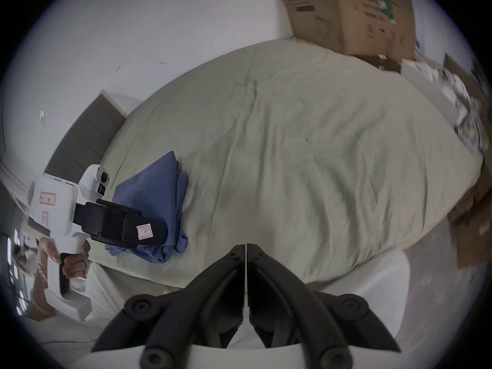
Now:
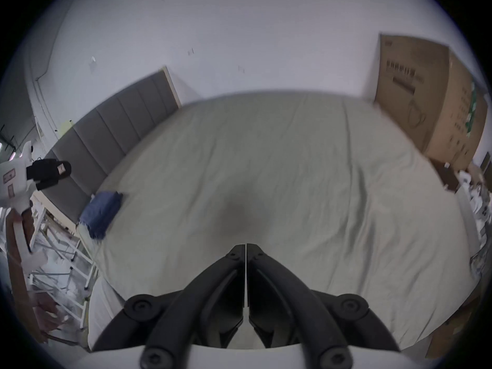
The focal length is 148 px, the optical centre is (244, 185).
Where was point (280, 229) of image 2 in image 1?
[185, 150]
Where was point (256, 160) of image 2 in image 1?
[173, 119]
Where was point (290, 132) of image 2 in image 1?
[200, 88]
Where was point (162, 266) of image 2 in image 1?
hidden
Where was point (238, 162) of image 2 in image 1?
[162, 127]
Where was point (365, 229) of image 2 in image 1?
[261, 117]
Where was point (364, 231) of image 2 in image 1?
[259, 119]
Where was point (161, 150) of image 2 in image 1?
[116, 153]
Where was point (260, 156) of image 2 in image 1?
[176, 115]
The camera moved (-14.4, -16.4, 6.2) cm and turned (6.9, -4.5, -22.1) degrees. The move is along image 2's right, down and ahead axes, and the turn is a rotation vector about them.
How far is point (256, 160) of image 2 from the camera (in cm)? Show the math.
Same point in image 1: (173, 119)
Lens distortion: too large to triangulate
Depth by eye ≈ 40.4 cm
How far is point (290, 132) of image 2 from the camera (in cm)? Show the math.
Same point in image 1: (200, 88)
Lens distortion: too large to triangulate
Depth by eye ≈ 47.1 cm
